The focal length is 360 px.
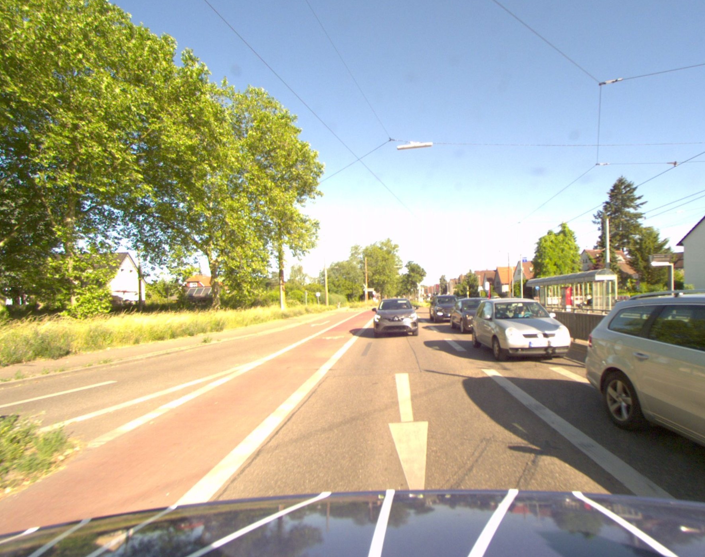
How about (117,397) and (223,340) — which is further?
(223,340)

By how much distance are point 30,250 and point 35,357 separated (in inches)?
640

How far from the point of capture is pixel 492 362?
8.74 metres

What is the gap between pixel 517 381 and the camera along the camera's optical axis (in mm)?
6760

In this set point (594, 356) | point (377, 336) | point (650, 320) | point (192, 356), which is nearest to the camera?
point (650, 320)

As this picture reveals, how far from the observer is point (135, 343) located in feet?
47.2

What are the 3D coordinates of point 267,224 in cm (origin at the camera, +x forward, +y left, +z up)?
(2682, 578, 373)

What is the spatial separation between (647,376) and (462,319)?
11.0m

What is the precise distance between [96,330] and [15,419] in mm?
8284

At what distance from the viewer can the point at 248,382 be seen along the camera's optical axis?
810 cm

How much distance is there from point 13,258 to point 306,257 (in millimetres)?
18289

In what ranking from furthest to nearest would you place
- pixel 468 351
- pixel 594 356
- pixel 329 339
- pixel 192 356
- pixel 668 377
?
pixel 329 339 > pixel 192 356 > pixel 468 351 > pixel 594 356 > pixel 668 377

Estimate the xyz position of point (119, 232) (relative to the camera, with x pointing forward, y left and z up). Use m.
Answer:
(30.55, 17.71, 3.37)

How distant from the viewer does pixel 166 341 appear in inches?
625

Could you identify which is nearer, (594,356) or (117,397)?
(594,356)

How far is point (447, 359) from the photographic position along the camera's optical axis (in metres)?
9.61

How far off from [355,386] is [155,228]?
1132 inches

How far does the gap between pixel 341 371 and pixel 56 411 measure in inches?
204

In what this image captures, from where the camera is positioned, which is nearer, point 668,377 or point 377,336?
point 668,377

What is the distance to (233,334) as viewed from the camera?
18.9 m

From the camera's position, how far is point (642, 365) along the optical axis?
3.33 m

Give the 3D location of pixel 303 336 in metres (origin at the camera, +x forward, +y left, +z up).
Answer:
(17.84, 2.24, -2.84)

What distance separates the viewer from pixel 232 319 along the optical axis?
22.4 metres
